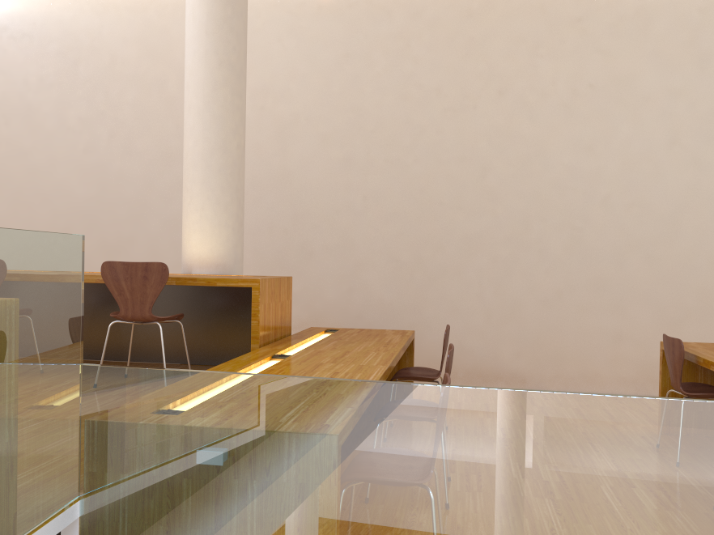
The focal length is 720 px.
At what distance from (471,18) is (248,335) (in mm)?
3511

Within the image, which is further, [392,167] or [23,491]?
[392,167]

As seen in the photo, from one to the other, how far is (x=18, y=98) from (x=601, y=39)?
17.8 ft

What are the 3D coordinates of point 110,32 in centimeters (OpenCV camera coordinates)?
(-234, -222, 680)

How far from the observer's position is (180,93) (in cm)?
671

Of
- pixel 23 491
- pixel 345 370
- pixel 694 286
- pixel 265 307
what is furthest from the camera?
pixel 694 286

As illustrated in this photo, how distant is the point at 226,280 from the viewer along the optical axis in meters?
4.02

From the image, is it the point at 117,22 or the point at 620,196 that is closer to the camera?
the point at 620,196

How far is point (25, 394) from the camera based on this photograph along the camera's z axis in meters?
1.78

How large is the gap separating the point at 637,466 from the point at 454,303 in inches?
182

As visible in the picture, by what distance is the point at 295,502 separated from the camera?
193 centimetres

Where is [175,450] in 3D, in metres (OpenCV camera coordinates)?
(-0.51, 0.51, 2.01)

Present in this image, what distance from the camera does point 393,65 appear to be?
6.42m

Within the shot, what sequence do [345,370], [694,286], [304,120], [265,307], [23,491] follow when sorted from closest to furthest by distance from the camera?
[23,491] → [345,370] → [265,307] → [694,286] → [304,120]

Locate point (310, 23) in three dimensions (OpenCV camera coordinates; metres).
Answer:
(-0.42, -2.21, 6.52)

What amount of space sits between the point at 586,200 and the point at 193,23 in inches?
138

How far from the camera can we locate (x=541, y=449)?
178cm

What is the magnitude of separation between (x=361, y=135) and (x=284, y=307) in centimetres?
244

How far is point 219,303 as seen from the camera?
4.78 m

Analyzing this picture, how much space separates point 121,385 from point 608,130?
205 inches

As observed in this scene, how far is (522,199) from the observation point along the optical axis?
6.25 meters

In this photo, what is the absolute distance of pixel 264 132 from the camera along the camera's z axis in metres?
6.59

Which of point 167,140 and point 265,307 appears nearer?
point 265,307
